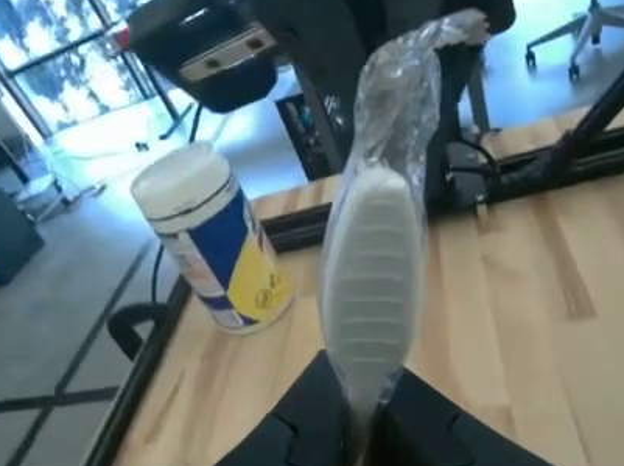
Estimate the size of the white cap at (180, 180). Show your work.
True size ≈ 9.9 cm
Edges: (137, 202), (225, 158)
Size in the image = √((225 - 137)² + (202 - 158)²) = 98 px
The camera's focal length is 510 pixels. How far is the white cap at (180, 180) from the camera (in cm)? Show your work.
Depth = focal length × true size / size in the image = 510 × 9.9 / 98 = 51.5 cm
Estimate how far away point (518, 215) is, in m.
0.593
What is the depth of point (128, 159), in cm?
432.0
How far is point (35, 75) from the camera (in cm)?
458.7
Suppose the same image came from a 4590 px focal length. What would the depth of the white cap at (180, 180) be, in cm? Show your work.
Depth = focal length × true size / size in the image = 4590 × 9.9 / 98 = 463.7 cm
